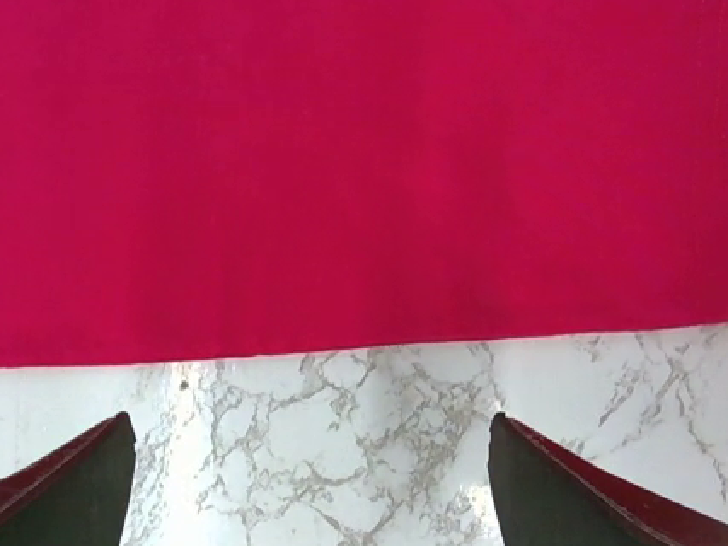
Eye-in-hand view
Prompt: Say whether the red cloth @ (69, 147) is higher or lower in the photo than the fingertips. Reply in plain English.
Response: The red cloth @ (69, 147) is higher in the photo.

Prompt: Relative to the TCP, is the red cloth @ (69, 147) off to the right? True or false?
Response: False

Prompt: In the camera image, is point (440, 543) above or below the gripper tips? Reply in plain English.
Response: In the camera image, point (440, 543) is below the gripper tips.

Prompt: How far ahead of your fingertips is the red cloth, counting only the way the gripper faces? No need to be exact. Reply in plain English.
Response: Looking down the gripper's axis, the fingertips are behind the red cloth by 17 centimeters.

